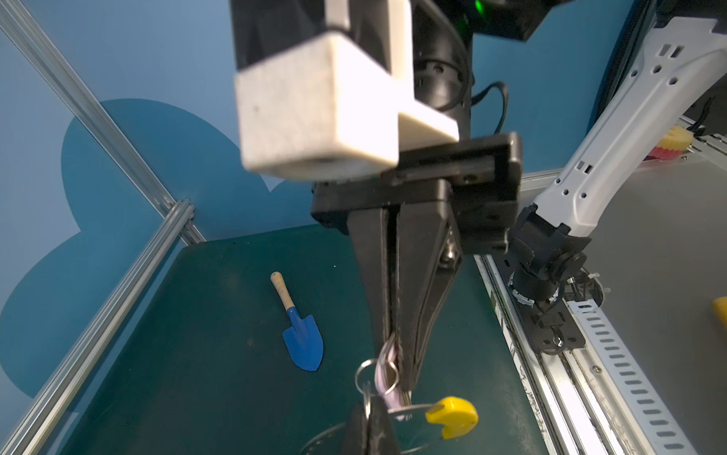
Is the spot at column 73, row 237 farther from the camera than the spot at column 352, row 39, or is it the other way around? the spot at column 73, row 237
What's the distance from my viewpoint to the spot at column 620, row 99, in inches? 12 in
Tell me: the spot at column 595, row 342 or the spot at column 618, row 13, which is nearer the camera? the spot at column 595, row 342
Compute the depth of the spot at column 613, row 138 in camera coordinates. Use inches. 12 in
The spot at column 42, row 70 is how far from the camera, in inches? 19 in
